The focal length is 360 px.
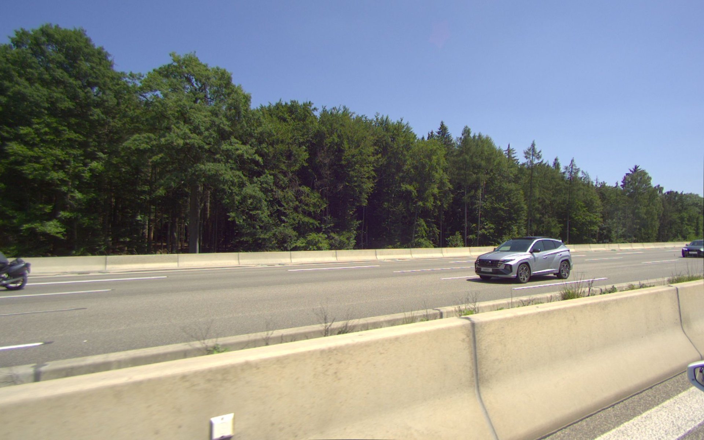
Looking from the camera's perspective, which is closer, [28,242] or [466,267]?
[466,267]

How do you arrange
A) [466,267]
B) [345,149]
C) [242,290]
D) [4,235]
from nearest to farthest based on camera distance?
[242,290]
[466,267]
[4,235]
[345,149]

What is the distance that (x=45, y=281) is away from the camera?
12876 mm

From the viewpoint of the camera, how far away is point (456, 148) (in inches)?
2816

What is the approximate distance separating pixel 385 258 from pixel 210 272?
13926 mm

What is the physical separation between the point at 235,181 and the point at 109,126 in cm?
1717

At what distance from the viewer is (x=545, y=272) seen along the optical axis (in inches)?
550

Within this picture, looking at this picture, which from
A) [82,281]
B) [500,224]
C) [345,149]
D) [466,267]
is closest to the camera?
[82,281]

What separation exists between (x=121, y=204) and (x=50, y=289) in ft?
161

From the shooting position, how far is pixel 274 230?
45.3 m

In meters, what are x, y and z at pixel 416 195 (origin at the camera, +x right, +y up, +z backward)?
(11.28, 4.71, -65.79)

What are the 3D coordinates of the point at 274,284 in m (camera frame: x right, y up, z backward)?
(-2.82, -2.09, -12.68)

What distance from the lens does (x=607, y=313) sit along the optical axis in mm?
3504

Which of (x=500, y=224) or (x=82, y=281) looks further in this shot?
(x=500, y=224)

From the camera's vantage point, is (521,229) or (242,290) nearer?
(242,290)

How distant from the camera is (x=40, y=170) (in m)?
33.9

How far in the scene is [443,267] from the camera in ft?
63.6

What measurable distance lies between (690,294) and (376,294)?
6945 mm

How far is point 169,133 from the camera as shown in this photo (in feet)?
103

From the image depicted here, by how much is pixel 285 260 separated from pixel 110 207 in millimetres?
38928

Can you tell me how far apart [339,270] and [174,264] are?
1022 cm

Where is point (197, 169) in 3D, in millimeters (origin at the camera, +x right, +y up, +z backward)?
(-14756, 4752, -33768)

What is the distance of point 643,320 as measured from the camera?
3900 millimetres
